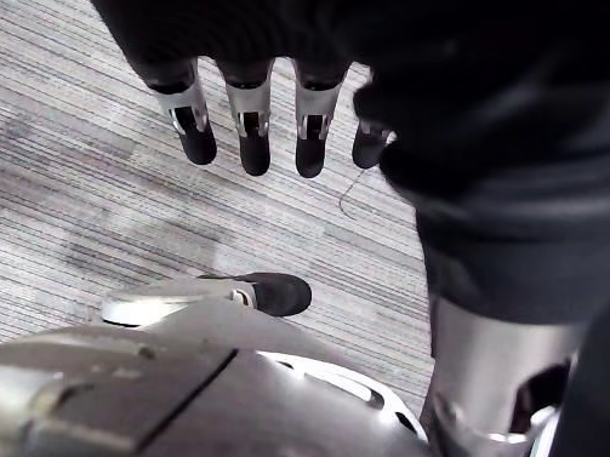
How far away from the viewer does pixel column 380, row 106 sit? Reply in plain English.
I'd say 6.9 centimetres.
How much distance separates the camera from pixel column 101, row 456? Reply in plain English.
The camera is 5.9 centimetres from pixel column 101, row 456.
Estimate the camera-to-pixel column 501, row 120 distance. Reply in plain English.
It's roughly 5.6 centimetres from the lens.
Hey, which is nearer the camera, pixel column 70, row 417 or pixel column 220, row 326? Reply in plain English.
Pixel column 70, row 417 sits closer.
